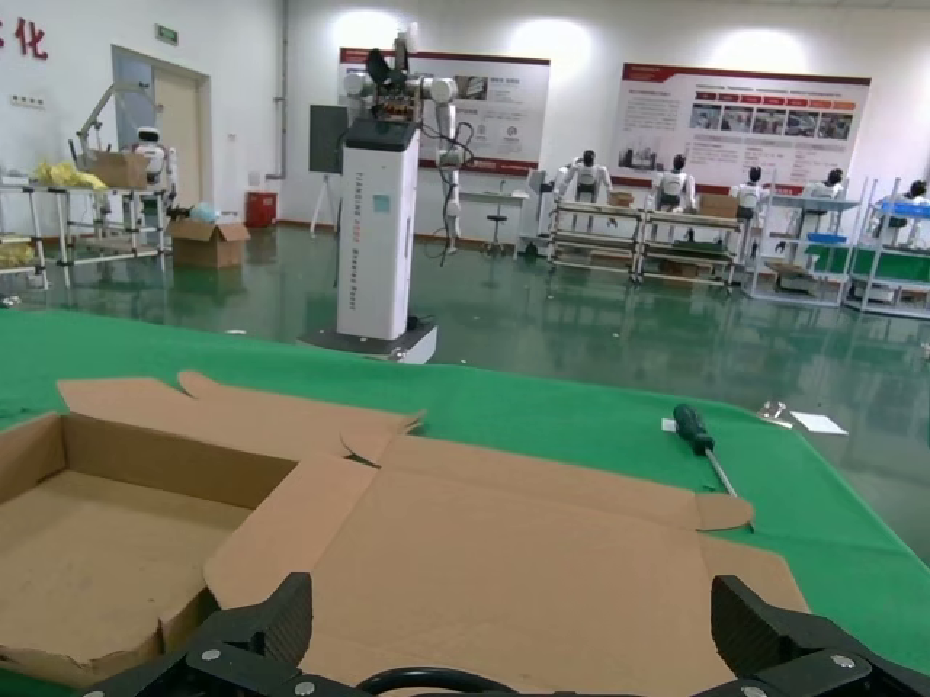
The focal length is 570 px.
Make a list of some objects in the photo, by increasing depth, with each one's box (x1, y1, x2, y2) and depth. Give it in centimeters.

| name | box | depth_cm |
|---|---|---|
| open cardboard box | [10, 373, 805, 696] | 33.7 |
| brown cardboard box | [0, 379, 416, 685] | 43.6 |
| green screwdriver | [673, 404, 738, 497] | 64.4 |
| white robot | [311, 25, 471, 363] | 256.1 |
| yellow plastic bag | [36, 161, 108, 190] | 380.6 |
| brown cardboard box | [89, 151, 148, 189] | 446.0 |
| humanoid robot | [131, 128, 179, 211] | 499.5 |
| brown cardboard box | [167, 219, 250, 267] | 508.0 |
| green exit sign | [155, 25, 179, 46] | 582.9 |
| humanoid robot | [729, 166, 766, 258] | 596.3 |
| metal workbench | [743, 195, 860, 308] | 609.6 |
| brown cardboard box | [699, 193, 738, 219] | 621.9 |
| wall poster | [610, 64, 870, 193] | 622.7 |
| humanoid robot | [647, 154, 696, 212] | 635.2 |
| humanoid robot | [558, 150, 613, 234] | 638.9 |
| brown cardboard box | [607, 190, 634, 208] | 641.5 |
| red box | [246, 192, 278, 228] | 703.2 |

